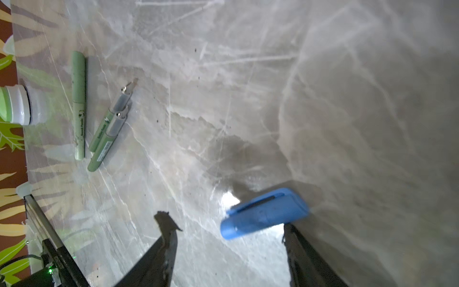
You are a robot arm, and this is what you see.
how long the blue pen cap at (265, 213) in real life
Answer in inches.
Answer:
2.1
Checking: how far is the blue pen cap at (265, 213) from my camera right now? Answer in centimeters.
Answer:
9.4
